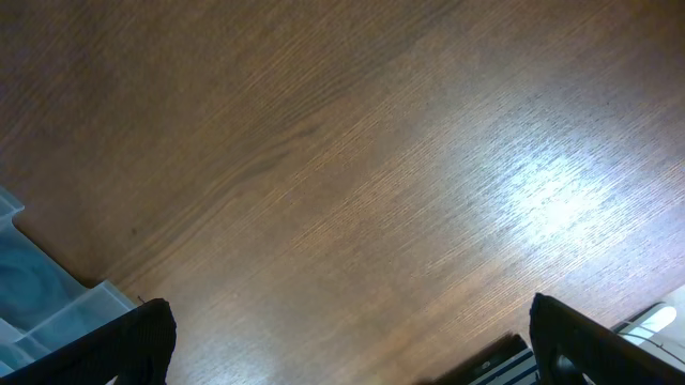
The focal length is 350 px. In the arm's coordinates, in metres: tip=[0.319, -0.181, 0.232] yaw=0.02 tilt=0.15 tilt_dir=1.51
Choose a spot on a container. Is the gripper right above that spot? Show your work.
Container: pixel (43, 305)
Where the gripper would land: (337, 157)
Offset right in the picture ≈ -0.292 m
Offset up in the picture ≈ -0.145 m
Picture right, in the arm's axes = (cos(yaw), sin(yaw)) = (cos(0.02), sin(0.02)) = (1.000, 0.020)
Picture up, in the arm's axes = (-sin(yaw), cos(yaw)) = (-0.020, 1.000)
Move = offset right · picture right + offset up · picture up = -0.292 · (1.000, 0.020) + (-0.145) · (-0.020, 1.000) = (-0.289, -0.151) m
Target = tip + move = (0.319, -0.181) + (-0.289, -0.151) = (0.030, -0.332) m
Distance to move = √((-0.289)² + (-0.151)²) = 0.326 m
Lined up (within 0.02 m)? 0.326 ≥ 0.02, so no
